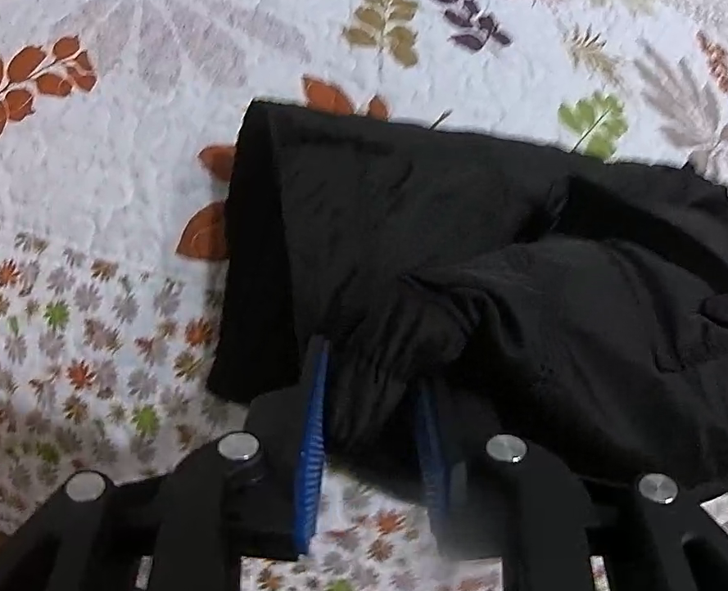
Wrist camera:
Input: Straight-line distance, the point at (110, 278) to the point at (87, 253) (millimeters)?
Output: 18
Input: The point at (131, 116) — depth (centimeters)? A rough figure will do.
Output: 24
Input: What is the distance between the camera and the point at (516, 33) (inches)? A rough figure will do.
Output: 14
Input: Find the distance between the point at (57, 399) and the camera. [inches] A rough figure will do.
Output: 8
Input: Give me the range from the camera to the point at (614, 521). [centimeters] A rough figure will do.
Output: 7
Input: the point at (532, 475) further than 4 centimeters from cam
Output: Yep.
